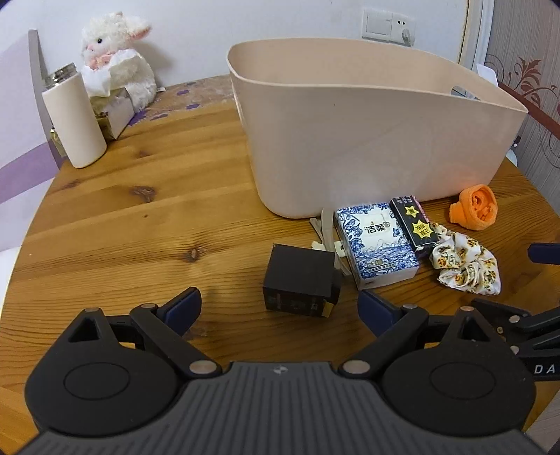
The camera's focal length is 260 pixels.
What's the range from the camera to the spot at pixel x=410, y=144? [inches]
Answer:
6.3
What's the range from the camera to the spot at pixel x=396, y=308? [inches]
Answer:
4.0
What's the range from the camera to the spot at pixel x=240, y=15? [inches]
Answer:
16.8
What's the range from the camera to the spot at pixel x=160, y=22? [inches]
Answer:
15.2
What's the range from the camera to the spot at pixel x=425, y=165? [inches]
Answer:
7.1
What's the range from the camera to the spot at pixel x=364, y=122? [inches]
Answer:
5.5
